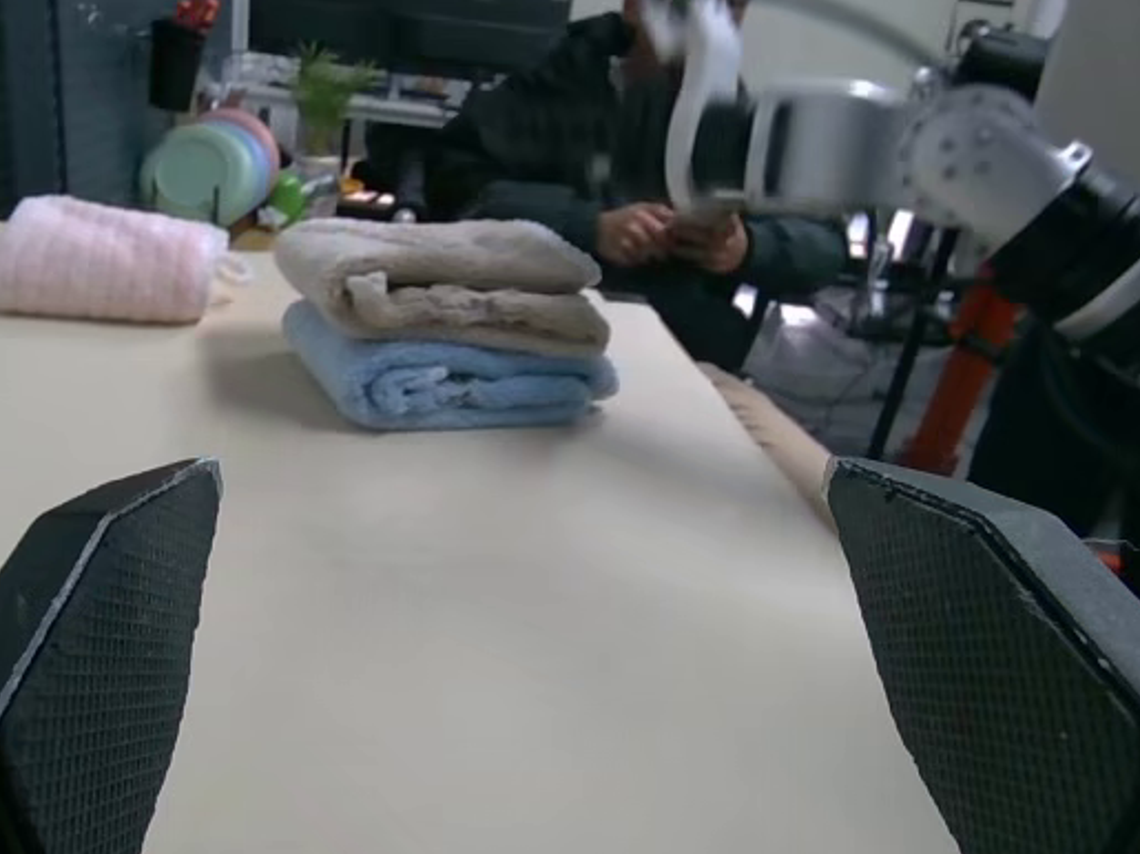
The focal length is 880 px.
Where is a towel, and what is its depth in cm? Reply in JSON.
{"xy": [386, 386], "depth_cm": 42.1}
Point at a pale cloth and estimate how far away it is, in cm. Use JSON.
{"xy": [67, 255], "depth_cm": 51.0}
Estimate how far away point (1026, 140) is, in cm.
34.9
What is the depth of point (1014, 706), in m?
0.068
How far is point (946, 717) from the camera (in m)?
0.077
